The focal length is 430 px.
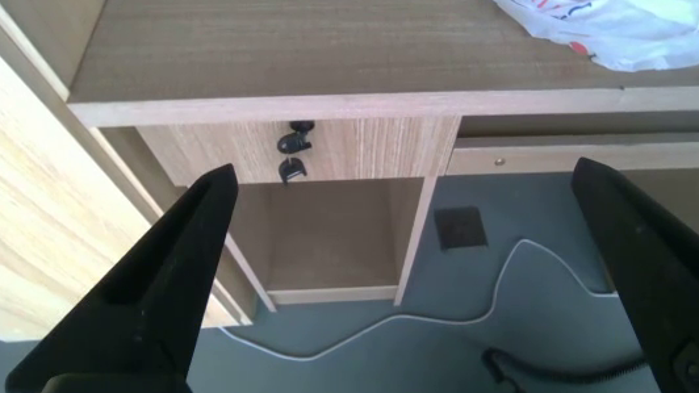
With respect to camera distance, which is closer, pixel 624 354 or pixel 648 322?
pixel 648 322

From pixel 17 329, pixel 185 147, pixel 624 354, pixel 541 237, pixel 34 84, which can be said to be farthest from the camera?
pixel 541 237

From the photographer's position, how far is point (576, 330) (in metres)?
0.925

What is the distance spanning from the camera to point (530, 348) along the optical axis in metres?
0.905

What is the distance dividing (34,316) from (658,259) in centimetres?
84.7

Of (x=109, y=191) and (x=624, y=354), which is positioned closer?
(x=109, y=191)

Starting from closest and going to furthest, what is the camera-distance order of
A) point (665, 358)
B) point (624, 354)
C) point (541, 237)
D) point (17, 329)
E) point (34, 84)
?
point (665, 358)
point (34, 84)
point (17, 329)
point (624, 354)
point (541, 237)

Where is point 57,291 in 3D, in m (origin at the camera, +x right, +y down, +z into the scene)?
(-0.411, 0.133, 0.616)

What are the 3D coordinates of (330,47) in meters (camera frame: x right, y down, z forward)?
(-0.016, -0.125, 0.366)

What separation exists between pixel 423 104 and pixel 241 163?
194 millimetres

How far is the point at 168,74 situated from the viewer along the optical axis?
35.0cm

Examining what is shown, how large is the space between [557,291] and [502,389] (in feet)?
0.854

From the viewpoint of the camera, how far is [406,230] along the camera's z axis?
69.8 centimetres

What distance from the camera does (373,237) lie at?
0.881 m

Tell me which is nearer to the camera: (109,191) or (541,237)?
(109,191)

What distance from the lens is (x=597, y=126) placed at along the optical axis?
445mm

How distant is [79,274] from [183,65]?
14.81 inches

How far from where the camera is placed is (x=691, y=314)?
81 mm

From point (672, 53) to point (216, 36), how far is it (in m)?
0.378

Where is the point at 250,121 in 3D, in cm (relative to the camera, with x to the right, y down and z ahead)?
(-8.1, -6.1, 35.6)

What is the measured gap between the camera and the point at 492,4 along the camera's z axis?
40.1 cm

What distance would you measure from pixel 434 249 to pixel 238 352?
48.0 centimetres

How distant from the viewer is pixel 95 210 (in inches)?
17.93
